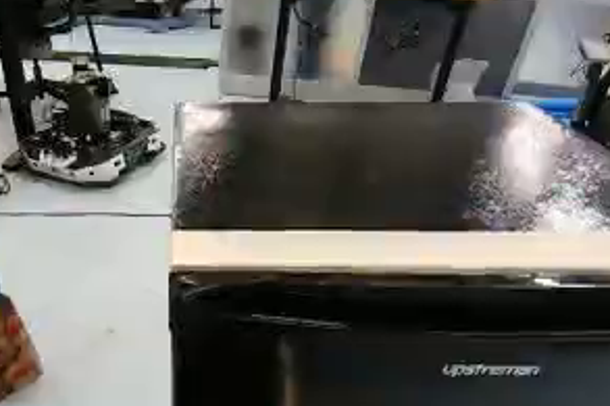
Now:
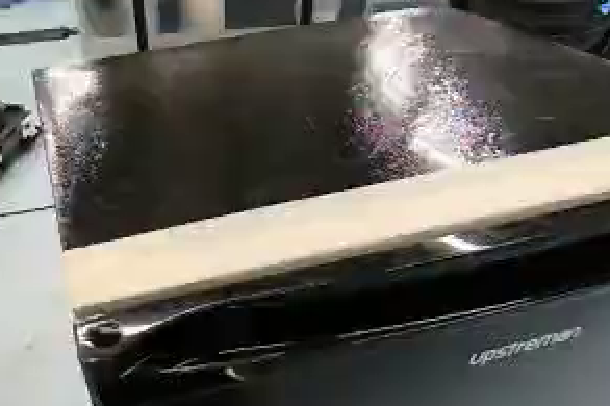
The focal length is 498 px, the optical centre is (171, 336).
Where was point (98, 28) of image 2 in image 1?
[237, 63]
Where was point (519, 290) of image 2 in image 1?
[502, 322]
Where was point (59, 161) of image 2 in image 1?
[180, 171]
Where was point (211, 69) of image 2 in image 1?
[319, 126]
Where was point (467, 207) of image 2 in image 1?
[485, 258]
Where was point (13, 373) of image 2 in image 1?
[92, 351]
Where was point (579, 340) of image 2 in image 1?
[557, 381]
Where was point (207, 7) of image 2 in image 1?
[344, 61]
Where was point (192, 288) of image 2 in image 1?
[260, 269]
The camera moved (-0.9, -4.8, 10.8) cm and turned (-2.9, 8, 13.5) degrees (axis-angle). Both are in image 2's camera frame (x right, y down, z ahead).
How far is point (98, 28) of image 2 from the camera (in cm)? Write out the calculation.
Same point in image 1: (237, 63)
Lens distortion: small
Corrected for the turn = (237, 63) rotated by (2.9, -8, -13.5) degrees = (98, 29)
Disparity in y = 29 - 28 = 1 px, too small to triangulate
Depth by eye: about 300.9 cm
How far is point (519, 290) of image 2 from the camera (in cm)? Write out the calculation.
Same point in image 1: (502, 322)
Lens distortion: small
Corrected for the turn = (502, 322) rotated by (2.9, -8, -13.5) degrees = (398, 235)
Disparity in x = 398 - 519 = -121 px
Pixels from centre = 398 - 171 = 227 px
Depth = (focal length * move right - pixels from centre * move ahead) / disparity = (498 * (-0.9) - 227 * 10.8) / (-121) = (-448.2 - 2451.6) / (-121) = -2899.8 / (-121) = 24.0 cm
